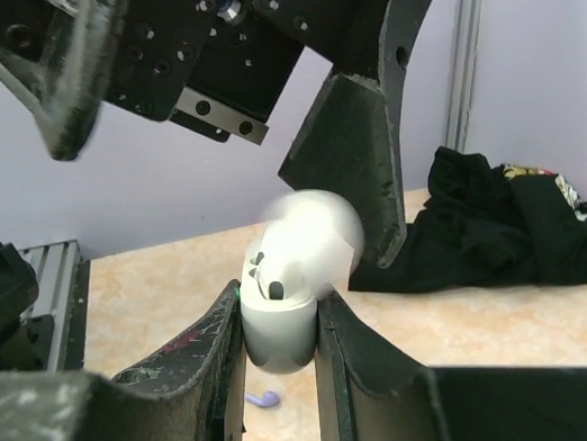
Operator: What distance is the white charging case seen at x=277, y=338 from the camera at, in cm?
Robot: about 10.8 cm
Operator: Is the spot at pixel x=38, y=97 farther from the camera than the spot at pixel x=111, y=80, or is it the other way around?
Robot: the spot at pixel x=111, y=80
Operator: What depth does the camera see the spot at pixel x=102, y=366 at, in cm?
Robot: about 47.7 cm
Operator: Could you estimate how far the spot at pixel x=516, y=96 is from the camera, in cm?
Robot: about 75.7 cm
